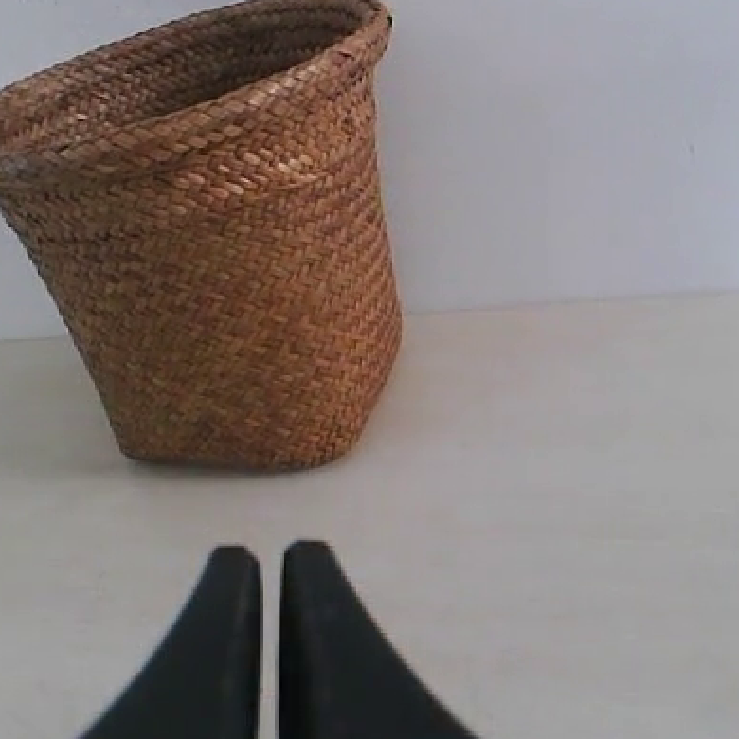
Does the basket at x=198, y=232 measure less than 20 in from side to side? Yep.
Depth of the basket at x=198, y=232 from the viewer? 46.6 cm.
